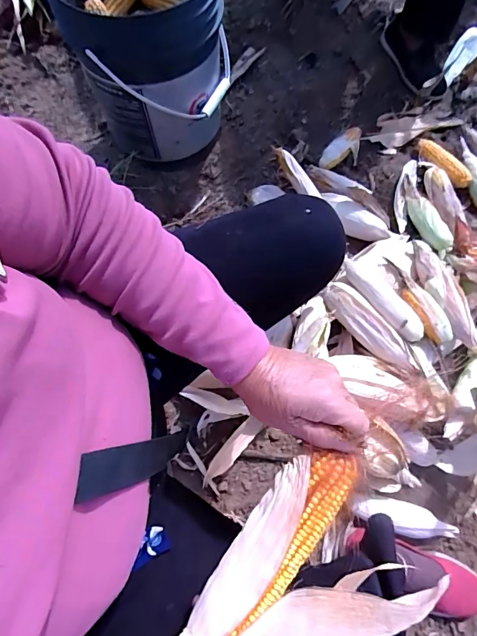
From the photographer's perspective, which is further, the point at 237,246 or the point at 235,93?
the point at 235,93

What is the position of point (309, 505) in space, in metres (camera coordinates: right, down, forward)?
(0.057, 0.149, 0.317)

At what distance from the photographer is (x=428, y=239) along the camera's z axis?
917 mm

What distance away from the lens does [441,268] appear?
0.83m

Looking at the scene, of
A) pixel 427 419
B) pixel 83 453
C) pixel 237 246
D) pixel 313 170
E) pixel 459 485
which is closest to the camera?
pixel 83 453

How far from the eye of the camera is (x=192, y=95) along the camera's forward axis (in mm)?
826

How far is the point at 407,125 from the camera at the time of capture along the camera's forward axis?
3.583 feet

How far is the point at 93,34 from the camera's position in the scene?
2.265 feet

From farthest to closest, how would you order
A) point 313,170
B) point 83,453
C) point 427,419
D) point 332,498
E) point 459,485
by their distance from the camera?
point 313,170
point 459,485
point 427,419
point 332,498
point 83,453

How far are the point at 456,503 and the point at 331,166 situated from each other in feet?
2.71

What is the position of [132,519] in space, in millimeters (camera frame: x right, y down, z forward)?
(-85, 161, 322)

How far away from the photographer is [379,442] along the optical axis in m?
0.71

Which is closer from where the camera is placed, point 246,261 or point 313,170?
point 246,261

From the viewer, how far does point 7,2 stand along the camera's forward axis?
1.11 m

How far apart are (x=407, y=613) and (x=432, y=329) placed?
24.04 inches

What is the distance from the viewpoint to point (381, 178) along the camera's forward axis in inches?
40.33

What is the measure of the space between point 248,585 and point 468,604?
2.049ft

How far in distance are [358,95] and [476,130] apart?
331 millimetres

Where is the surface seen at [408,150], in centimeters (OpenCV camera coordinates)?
(45.1, -44.3, 106.6)

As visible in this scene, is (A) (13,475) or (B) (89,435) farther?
(B) (89,435)

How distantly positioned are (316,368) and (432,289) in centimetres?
58.5

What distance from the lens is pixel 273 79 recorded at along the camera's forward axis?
1.16 metres

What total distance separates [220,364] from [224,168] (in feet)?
2.69
